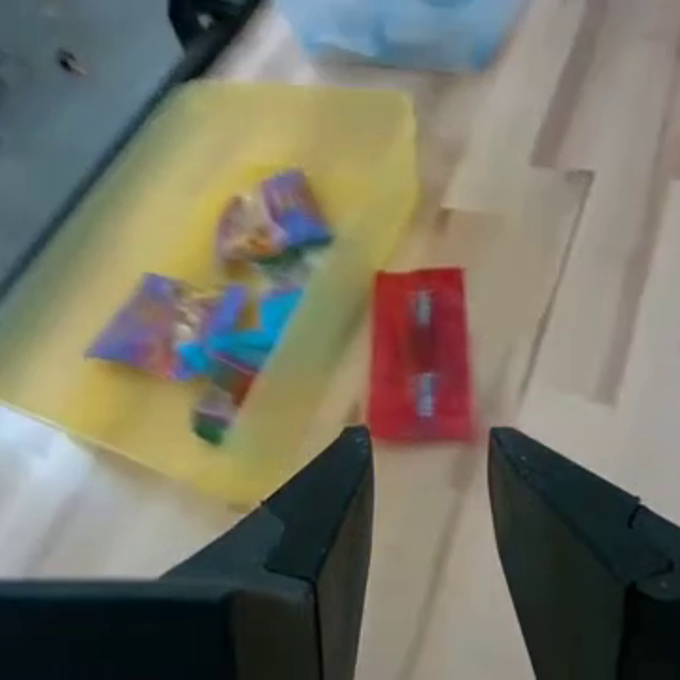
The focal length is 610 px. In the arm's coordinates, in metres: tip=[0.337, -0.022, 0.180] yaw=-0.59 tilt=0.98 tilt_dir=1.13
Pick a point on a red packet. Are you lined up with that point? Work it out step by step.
Red packet: at (418, 408)
Where the gripper would land if it went straight down: (497, 638)
Error right in the picture: about -0.028 m
Error up in the picture: about 0.109 m
Picture right, in the arm's axes = (cos(yaw), sin(yaw)) = (cos(-0.59), sin(-0.59)) = (0.831, -0.556)
Picture up, in the arm's axes = (-sin(yaw), cos(yaw)) = (0.556, 0.831)
Move = error right * picture right + error up * picture up = -0.028 * (0.831, -0.556) + 0.109 * (0.556, 0.831) = (0.037, 0.106) m
Target = tip + move = (0.337, -0.022) + (0.037, 0.106) = (0.374, 0.084) m
Distance to move = sqrt(0.037^2 + 0.106^2) = 0.112 m
Lined up (within 0.02 m)? 0.112 >= 0.02, so no
